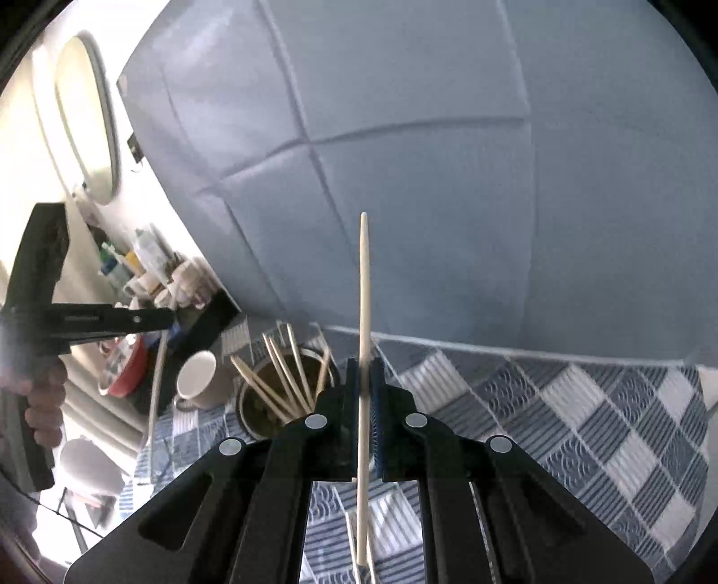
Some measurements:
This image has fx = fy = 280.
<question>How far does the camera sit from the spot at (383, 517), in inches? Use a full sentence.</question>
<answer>In this image, the depth of the spot at (383, 517) is roughly 10.0 in.</answer>
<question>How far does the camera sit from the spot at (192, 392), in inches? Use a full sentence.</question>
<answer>In this image, the depth of the spot at (192, 392) is roughly 16.3 in.</answer>
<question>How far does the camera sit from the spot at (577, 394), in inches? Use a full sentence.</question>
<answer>In this image, the depth of the spot at (577, 394) is roughly 10.9 in.</answer>
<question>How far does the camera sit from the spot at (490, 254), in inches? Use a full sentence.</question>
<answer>In this image, the depth of the spot at (490, 254) is roughly 10.4 in.</answer>
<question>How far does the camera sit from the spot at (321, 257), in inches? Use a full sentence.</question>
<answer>In this image, the depth of the spot at (321, 257) is roughly 14.8 in.</answer>
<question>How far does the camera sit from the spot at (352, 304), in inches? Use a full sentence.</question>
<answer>In this image, the depth of the spot at (352, 304) is roughly 16.9 in.</answer>
